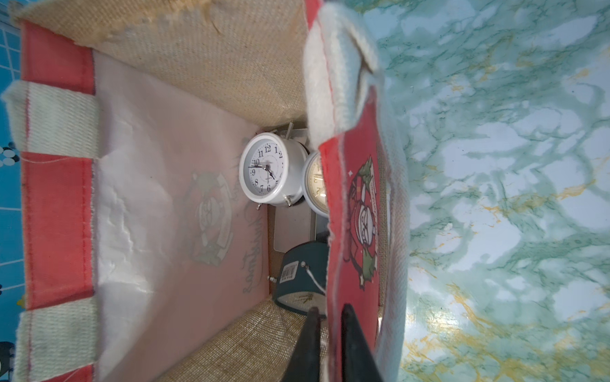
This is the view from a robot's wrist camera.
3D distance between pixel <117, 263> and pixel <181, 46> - 15.2 cm
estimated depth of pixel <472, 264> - 25.7 cm
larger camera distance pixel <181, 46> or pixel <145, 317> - pixel <145, 317>
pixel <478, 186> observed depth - 25.8 cm
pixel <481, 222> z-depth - 25.5 cm
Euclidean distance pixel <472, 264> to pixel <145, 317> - 33.4 cm
